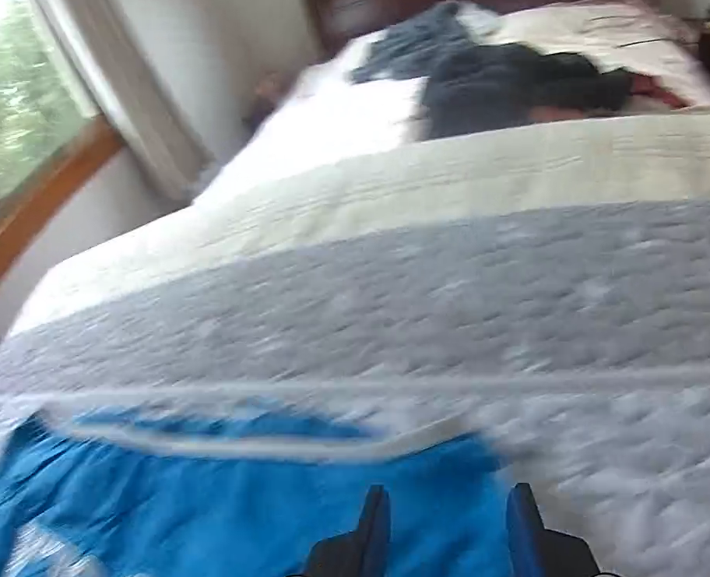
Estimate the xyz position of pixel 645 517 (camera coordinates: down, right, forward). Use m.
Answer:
(0.101, 0.130, 0.169)

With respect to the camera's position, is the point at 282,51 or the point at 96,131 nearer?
the point at 96,131

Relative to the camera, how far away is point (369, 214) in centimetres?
46.2

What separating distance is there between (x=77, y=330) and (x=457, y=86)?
0.63 m

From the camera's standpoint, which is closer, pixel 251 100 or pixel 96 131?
pixel 96 131

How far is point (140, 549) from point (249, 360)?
0.556 feet

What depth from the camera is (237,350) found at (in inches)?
15.34

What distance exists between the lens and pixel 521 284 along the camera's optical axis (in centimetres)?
30.9

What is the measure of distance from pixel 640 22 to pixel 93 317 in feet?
7.08

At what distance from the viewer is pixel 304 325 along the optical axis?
14.70 inches

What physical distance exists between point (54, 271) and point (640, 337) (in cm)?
112.4

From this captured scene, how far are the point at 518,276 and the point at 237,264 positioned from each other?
11.89 inches

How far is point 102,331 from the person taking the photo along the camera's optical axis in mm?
561

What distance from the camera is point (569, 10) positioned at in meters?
1.77

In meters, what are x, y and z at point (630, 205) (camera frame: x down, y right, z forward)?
(-0.073, 0.210, 0.328)

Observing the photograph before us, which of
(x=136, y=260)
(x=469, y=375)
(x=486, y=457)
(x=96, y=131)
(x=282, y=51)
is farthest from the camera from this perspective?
(x=282, y=51)

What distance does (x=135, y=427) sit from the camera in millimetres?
369

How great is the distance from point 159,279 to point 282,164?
3.409 feet

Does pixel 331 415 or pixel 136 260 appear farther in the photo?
pixel 136 260

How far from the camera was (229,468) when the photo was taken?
280 millimetres

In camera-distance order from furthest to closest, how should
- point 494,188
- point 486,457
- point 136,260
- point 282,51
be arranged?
1. point 282,51
2. point 136,260
3. point 494,188
4. point 486,457

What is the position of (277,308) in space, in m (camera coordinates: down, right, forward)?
(0.016, -0.066, 0.406)

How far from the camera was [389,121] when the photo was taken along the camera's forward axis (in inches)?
59.48
